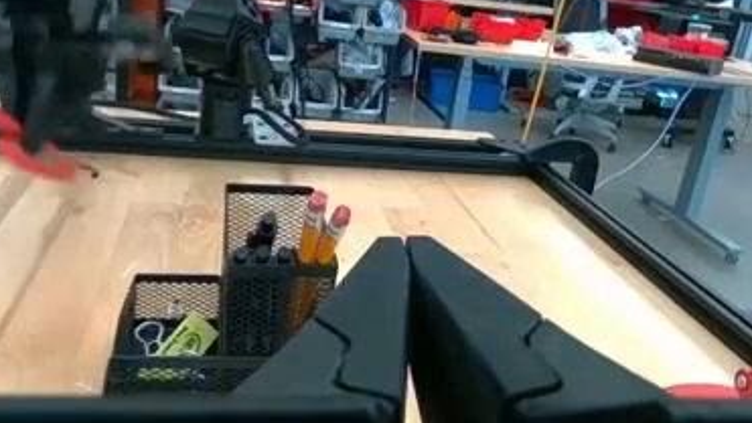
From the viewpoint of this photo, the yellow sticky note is 36.2 centimetres away.
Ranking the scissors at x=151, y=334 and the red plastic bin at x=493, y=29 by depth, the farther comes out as the red plastic bin.
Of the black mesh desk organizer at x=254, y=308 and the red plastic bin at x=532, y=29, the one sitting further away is the red plastic bin.
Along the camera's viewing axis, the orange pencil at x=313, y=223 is 30.6 centimetres out.
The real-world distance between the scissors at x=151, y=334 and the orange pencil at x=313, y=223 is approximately 13.0 centimetres.
